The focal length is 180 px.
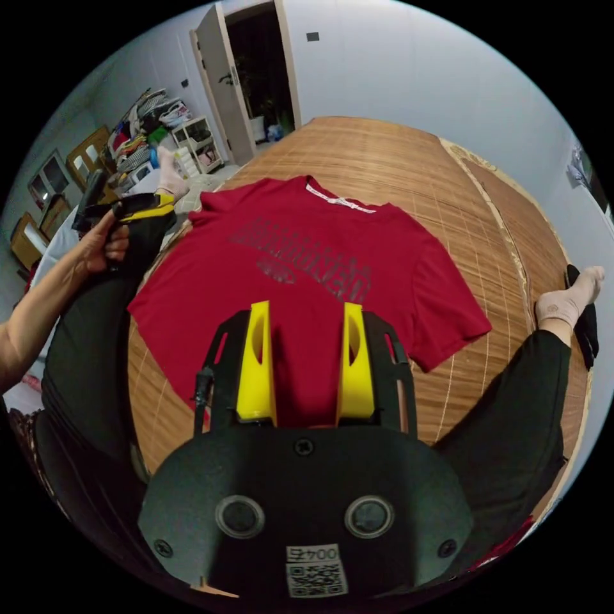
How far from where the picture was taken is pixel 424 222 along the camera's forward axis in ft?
1.098

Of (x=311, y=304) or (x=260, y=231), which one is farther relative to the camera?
(x=260, y=231)

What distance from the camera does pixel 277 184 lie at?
40.2cm

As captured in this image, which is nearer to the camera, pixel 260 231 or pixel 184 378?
pixel 184 378

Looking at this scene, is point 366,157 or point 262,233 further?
point 366,157

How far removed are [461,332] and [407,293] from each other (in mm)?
117

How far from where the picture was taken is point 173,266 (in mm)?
331

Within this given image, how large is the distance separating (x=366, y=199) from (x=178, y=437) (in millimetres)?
631

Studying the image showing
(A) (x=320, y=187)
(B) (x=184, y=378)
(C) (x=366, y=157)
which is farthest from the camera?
(C) (x=366, y=157)

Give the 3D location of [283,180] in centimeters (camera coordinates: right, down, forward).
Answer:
(-6.3, -38.4, 44.3)

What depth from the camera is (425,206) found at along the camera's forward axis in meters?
0.357

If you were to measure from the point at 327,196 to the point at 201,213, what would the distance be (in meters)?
0.326

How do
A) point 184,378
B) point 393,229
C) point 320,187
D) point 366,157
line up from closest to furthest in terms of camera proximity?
point 184,378
point 393,229
point 320,187
point 366,157

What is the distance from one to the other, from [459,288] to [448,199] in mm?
344

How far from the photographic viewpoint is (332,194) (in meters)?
0.385

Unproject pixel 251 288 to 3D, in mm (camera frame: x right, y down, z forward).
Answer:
(-92, -37, 298)

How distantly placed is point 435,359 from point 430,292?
11.6 cm

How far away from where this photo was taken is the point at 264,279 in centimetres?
30.4

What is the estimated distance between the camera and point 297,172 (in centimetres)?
45.8

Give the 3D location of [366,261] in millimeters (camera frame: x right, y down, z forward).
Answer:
(110, -86, 299)

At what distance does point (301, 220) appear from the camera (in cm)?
35.5

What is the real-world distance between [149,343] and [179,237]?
0.929ft

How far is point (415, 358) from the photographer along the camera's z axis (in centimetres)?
22.5
